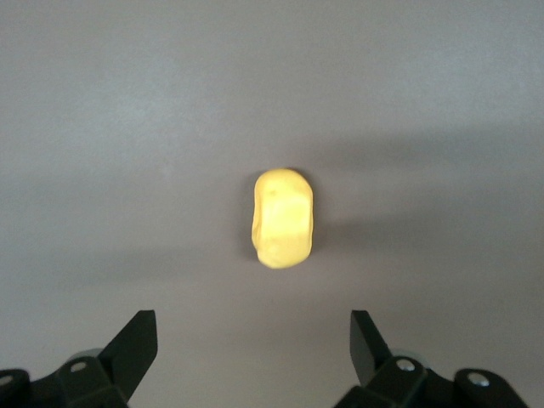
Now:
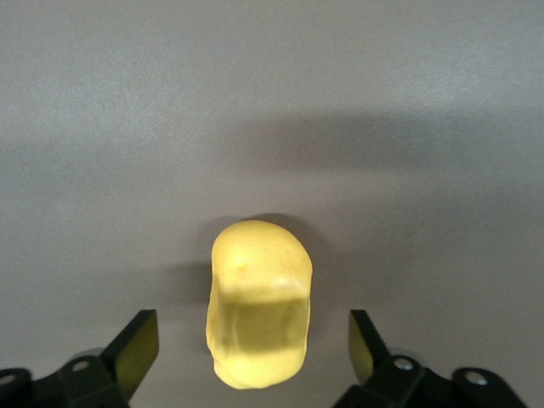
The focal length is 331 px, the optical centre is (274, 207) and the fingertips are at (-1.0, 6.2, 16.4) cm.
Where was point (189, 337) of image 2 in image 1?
[240, 248]
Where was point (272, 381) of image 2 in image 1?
[292, 262]
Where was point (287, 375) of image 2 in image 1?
[301, 258]
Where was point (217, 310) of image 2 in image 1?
[260, 221]
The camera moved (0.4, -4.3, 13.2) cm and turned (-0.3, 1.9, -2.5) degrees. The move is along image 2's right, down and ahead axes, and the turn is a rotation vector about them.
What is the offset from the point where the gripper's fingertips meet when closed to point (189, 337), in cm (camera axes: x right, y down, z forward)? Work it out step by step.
Match in image 1: (240, 248)
Lens distortion: small
Corrected for the turn = (240, 248) rotated by (0.3, -1.9, 2.5) degrees = (227, 245)
Disparity in y = 245 - 337 = -92 px
Pixels from centre = 245 - 207 = 38 px
Depth = (focal length * move down - pixels from centre * move ahead) / disparity = (331 * (-4.3) - 38 * 13.2) / (-92) = (-1423.3 - 501.6) / (-92) = -1924.9 / (-92) = 20.9 cm
Right of the camera = (x - centre x) * depth / focal length = (189 - 274) * 20.9 / 331 = -5.4 cm
Down from the camera = (y - centre y) * depth / focal length = (337 - 207) * 20.9 / 331 = 8.2 cm
From the fingertips = (right, down, depth) - fingertips = (-5.4, 8.2, 20.9) - (-1.0, 6.2, 16.4) = (-4.4, 2.0, 4.5) cm
Between the fingers? no
